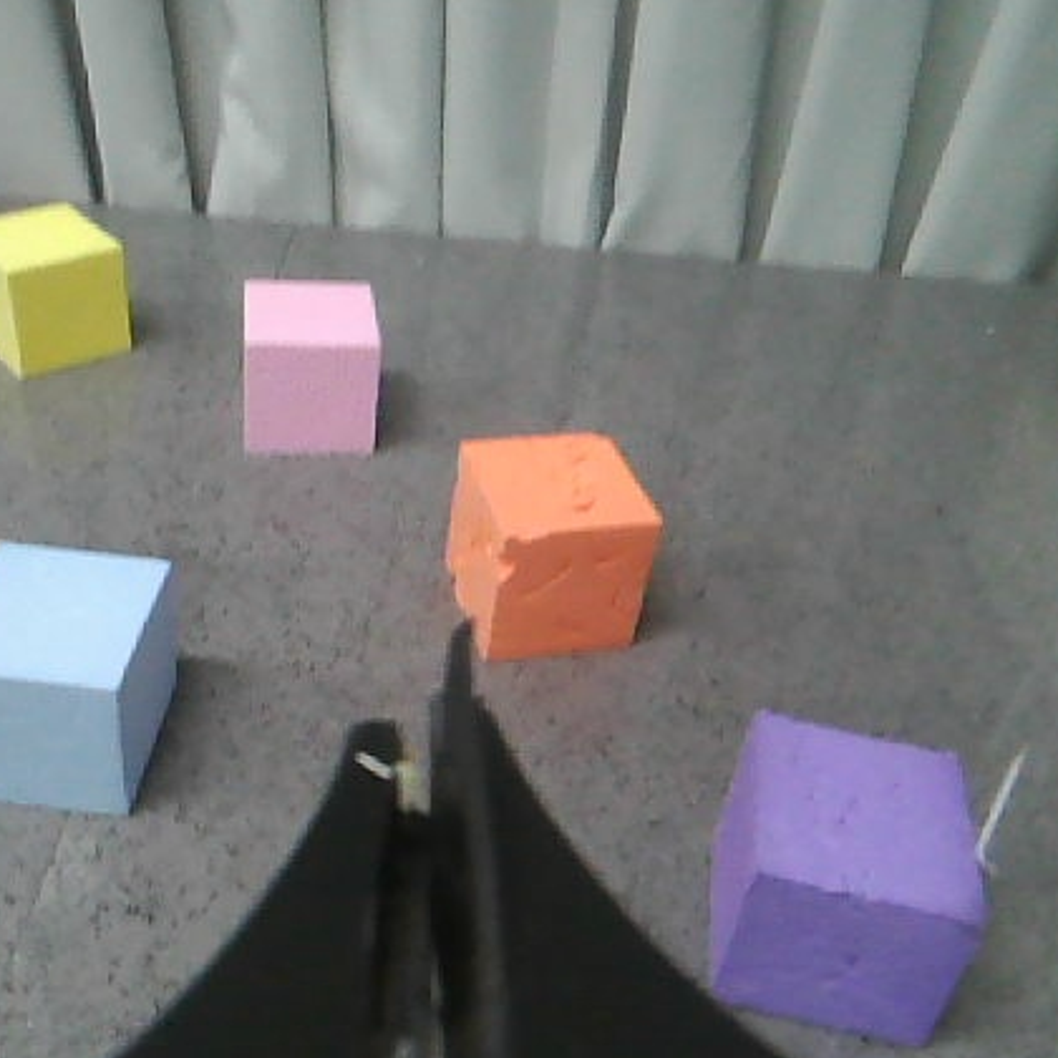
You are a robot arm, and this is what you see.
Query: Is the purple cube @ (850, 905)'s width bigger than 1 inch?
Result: yes
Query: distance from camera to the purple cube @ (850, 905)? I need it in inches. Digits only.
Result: 12.6
